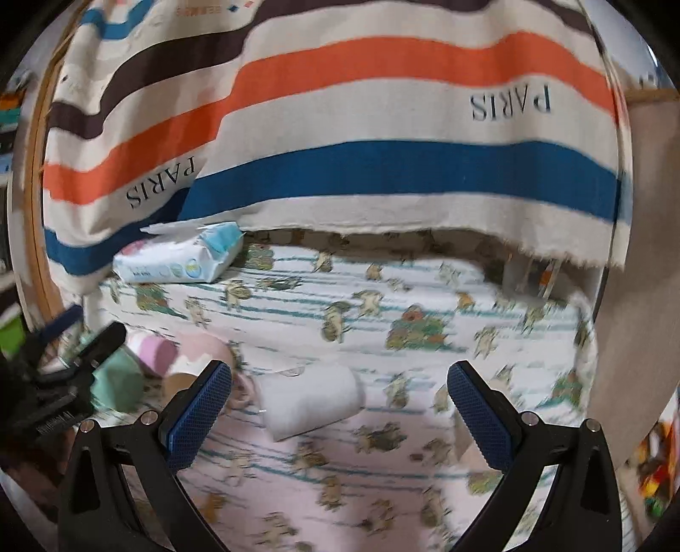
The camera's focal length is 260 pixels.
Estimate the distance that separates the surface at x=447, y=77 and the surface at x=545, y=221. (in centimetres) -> 19.9 cm
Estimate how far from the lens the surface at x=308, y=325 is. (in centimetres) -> 31.4 cm
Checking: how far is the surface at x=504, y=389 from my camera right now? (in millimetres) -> 259 mm
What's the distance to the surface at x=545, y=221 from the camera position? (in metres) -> 0.191 m
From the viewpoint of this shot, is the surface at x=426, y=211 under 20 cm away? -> no
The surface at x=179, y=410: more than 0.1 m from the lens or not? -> no
